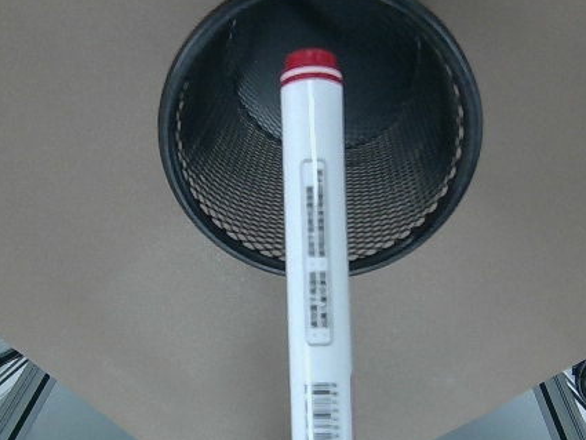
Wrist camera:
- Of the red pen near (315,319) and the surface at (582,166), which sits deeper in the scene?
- The surface at (582,166) is more distant.
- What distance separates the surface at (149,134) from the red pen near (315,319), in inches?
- About 7.4 inches, straight-line.
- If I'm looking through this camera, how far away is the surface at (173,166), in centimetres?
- Roughly 19.2 centimetres from the viewpoint.
